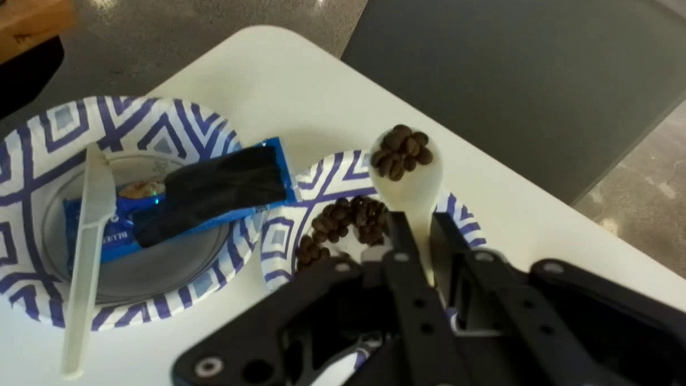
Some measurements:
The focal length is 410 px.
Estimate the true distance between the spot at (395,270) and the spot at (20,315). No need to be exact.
approx. 21 cm
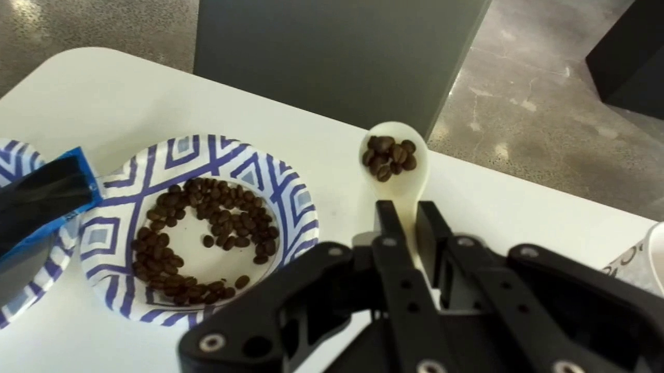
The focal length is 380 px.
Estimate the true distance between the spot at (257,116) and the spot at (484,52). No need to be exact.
approx. 197 cm
